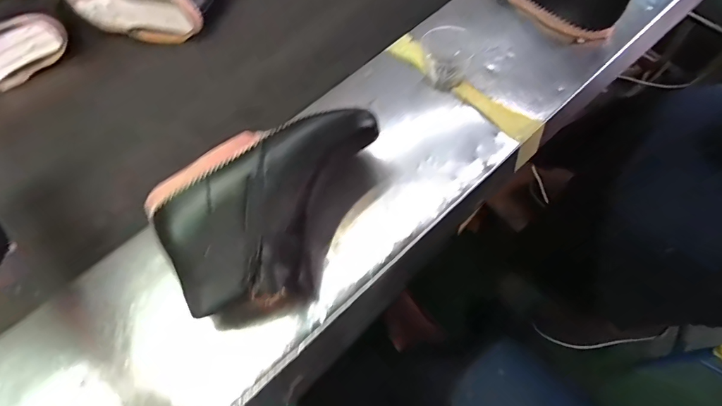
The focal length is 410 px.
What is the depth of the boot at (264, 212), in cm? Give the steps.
Endpoints: (153, 227), (379, 129)
True size: about 24.6 cm
Size in pixels = sqrt((379 - 153)^2 + (227 - 129)^2) = 246 px
Depth = focal length * true size / size in pixels = 410 * 24.6 / 246 = 41.0 cm
